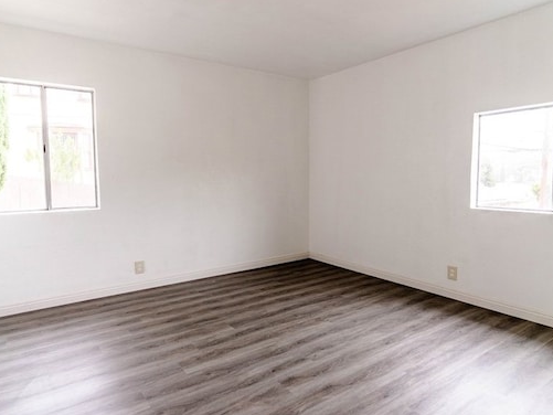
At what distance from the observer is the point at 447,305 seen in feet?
10.9

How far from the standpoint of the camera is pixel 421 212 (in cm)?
373

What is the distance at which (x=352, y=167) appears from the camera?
14.6 ft

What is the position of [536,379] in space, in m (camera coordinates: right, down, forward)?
(1.58, 1.04, 2.15)

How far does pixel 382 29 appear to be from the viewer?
124 inches

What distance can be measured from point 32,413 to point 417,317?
2809 mm

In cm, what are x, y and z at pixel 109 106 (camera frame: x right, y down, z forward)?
(-170, -103, 345)

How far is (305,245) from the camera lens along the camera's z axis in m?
5.16

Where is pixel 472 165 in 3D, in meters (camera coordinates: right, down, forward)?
(1.85, -0.40, 3.28)

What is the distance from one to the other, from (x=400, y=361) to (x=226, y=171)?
9.32ft

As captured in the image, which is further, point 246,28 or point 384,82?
point 384,82

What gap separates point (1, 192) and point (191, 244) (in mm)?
1877

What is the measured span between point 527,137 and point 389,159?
51.9 inches

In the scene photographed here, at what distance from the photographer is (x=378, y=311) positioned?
125 inches

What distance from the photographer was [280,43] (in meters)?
3.47

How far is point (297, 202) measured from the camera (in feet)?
16.4

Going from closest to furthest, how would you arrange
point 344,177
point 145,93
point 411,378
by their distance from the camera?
point 411,378
point 145,93
point 344,177

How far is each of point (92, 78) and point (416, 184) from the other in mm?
3510

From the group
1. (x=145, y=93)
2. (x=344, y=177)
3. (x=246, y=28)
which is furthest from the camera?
(x=344, y=177)

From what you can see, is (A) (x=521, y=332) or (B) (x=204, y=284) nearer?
(A) (x=521, y=332)

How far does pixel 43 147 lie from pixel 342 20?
2.98 metres

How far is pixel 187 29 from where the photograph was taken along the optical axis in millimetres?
3093

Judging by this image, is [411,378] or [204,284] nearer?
[411,378]
